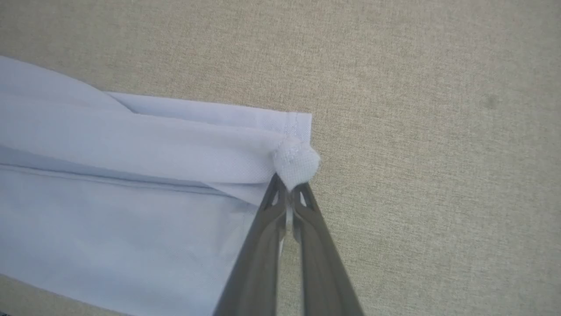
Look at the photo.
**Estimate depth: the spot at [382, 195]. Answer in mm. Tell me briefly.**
From the viewpoint of this photo, the spot at [382, 195] is 154 mm away.

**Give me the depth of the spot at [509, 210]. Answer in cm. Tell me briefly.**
The camera is separated from the spot at [509, 210] by 15.2 cm.

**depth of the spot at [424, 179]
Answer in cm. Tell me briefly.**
The spot at [424, 179] has a depth from the camera of 15.5 cm.

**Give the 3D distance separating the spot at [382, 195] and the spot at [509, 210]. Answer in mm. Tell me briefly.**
The spot at [382, 195] and the spot at [509, 210] are 96 mm apart.

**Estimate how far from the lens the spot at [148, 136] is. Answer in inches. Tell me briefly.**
The spot at [148, 136] has a depth from the camera of 6.0 in.

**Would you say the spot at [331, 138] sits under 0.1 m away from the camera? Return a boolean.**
false

